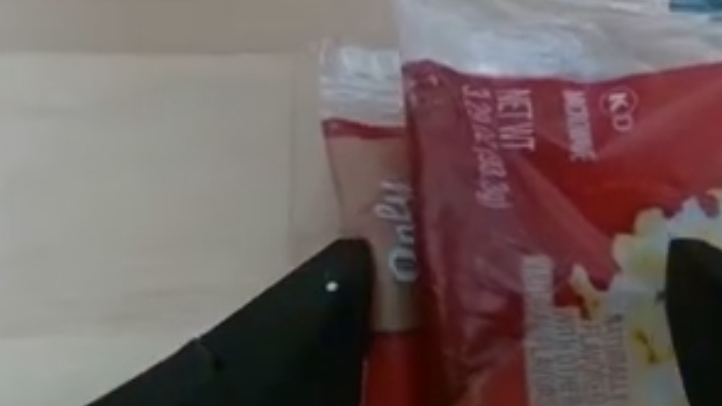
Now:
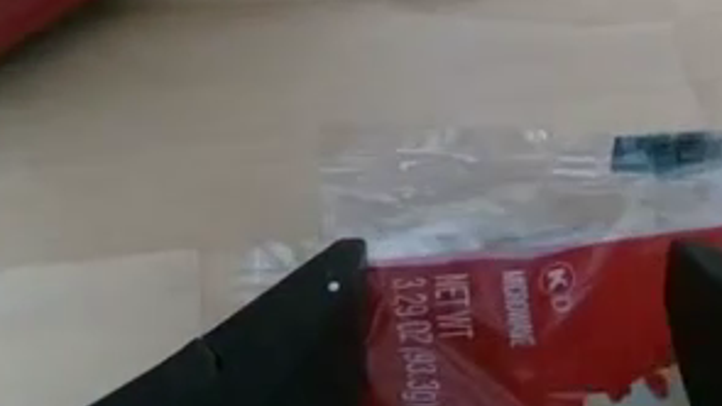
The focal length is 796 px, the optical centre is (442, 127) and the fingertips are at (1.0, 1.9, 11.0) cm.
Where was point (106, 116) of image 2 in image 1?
out of view
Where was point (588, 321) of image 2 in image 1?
[646, 142]
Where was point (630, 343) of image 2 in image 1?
[685, 165]
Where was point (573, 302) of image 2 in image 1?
[634, 122]
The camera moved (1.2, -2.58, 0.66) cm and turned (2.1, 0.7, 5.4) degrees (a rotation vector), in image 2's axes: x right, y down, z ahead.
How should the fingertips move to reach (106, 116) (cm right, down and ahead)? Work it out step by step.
In image 1: out of view, so can't triangulate
Depth by eye ~ 13.8 cm
Right of the camera = (x - centre x) * depth / focal length = (106 - 442) * 13.8 / 796 = -5.8 cm
Down from the camera = (y - centre y) * depth / focal length = (116 - 127) * 13.8 / 796 = -0.2 cm
Offset = (right, down, depth) - fingertips = (-5.8, -0.2, 13.8) - (1.0, 1.9, 11.0) = (-6.8, -2.1, 2.8) cm
If I closed now, would that point be between the fingertips? no
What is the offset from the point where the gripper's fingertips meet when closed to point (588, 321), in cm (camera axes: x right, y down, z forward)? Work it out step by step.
In image 1: (646, 142)
Lens distortion: small
With the camera's turn undone = (646, 142) rotated by (-2.1, -0.7, -5.4) degrees = (638, 152)
Parallax in y = 152 - 321 = -169 px
Pixels from centre = 152 - 127 = 25 px
Depth = (focal length * move down - pixels from centre * move ahead) / parallax = (796 * (-2.58) - 25 * 0.66) / (-169) = (-2053.68 - 16.5) / (-169) = -2070.18 / (-169) = 12.2 cm
Right of the camera = (x - centre x) * depth / focal length = (588 - 442) * 12.2 / 796 = 2.2 cm
Down from the camera = (y - centre y) * depth / focal length = (321 - 127) * 12.2 / 796 = 3.0 cm
Offset = (right, down, depth) - fingertips = (2.2, 3.0, 12.2) - (1.0, 1.9, 11.0) = (1.2, 1.1, 1.2) cm
If I closed now, would that point be between the fingertips? maybe
